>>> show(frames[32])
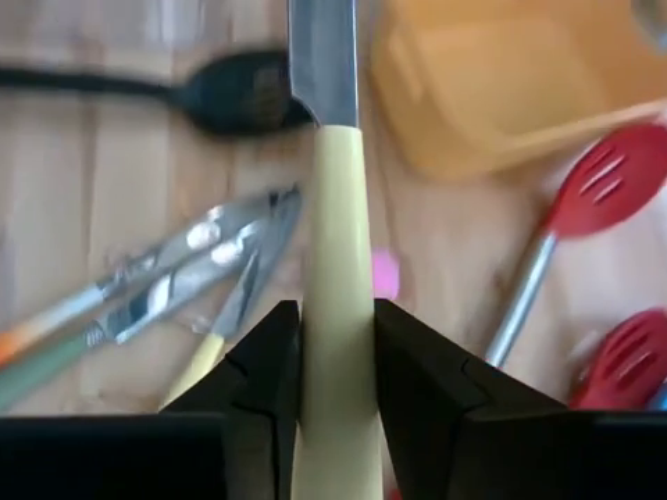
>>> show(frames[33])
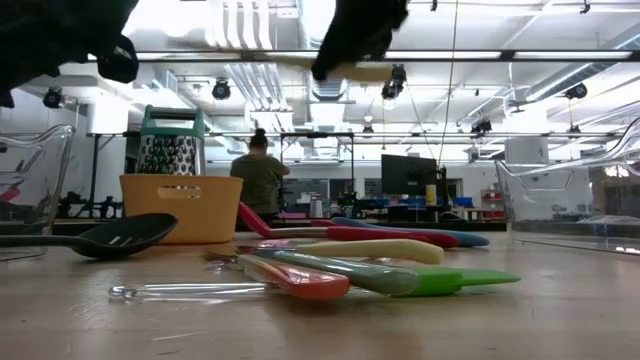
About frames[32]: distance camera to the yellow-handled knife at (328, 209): 10.1 cm
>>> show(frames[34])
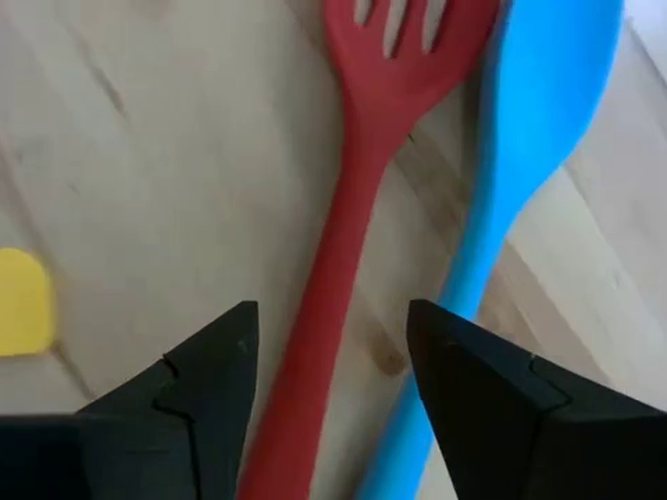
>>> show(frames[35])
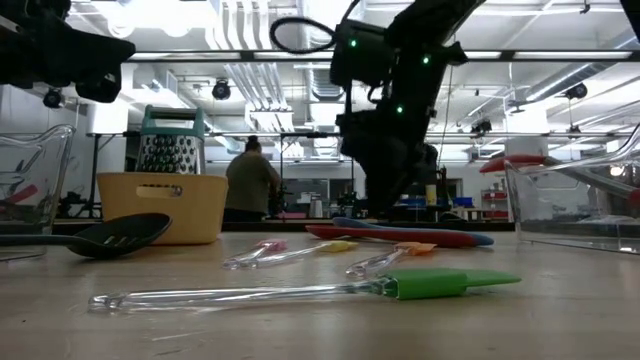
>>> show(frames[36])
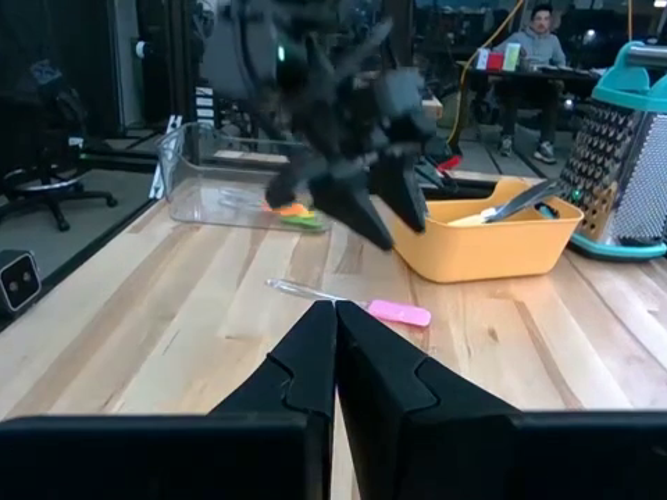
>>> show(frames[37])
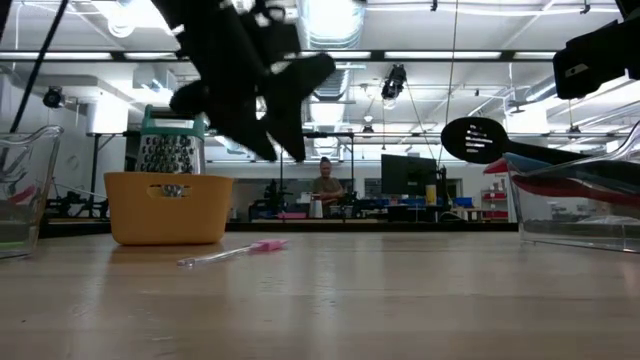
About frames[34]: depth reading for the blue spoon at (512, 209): 15.0 cm
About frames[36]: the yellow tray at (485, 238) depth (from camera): 49.8 cm
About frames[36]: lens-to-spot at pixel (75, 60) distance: 302.4 cm
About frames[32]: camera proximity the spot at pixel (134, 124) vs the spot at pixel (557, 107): the spot at pixel (134, 124)
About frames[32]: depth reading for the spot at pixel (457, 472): 6.4 cm
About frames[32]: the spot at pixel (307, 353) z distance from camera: 9.3 cm
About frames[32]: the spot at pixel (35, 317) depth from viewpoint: 23.5 cm
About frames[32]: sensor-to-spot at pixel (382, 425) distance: 9.4 cm
